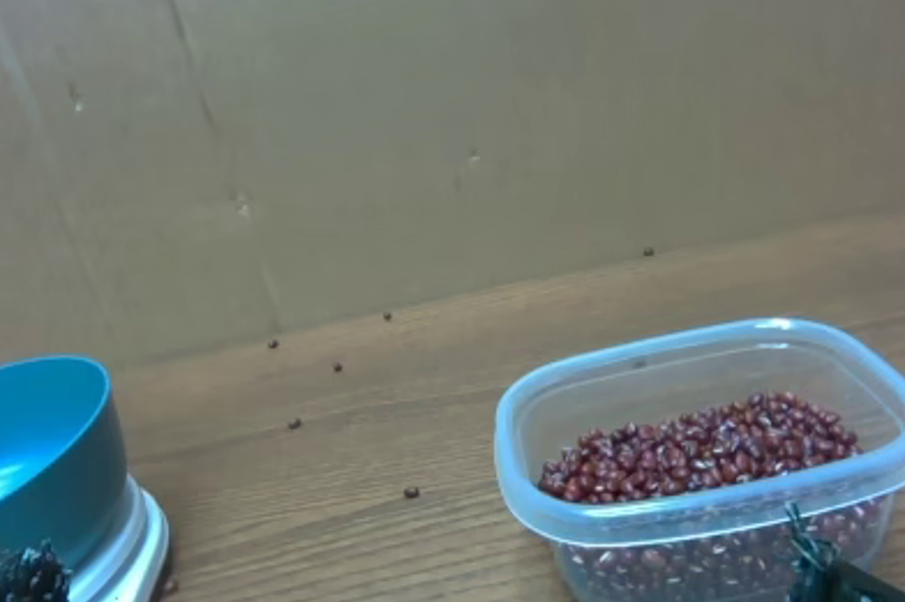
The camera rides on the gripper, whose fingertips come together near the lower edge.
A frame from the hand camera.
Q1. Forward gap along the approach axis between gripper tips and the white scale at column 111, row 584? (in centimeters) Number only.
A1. 19.8

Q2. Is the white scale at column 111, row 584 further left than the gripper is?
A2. Yes

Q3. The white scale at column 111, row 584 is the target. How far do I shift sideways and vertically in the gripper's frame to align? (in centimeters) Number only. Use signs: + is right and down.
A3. -15.5, 19.4

